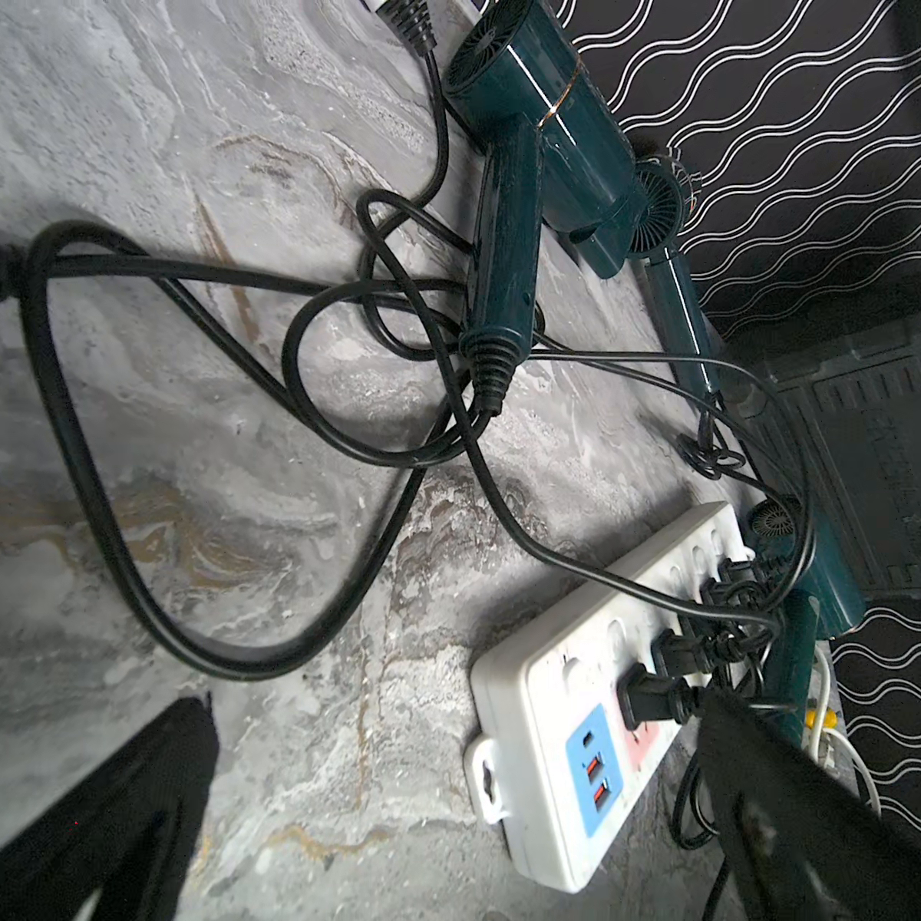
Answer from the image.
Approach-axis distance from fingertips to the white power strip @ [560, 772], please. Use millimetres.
57

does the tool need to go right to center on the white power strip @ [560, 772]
Yep.

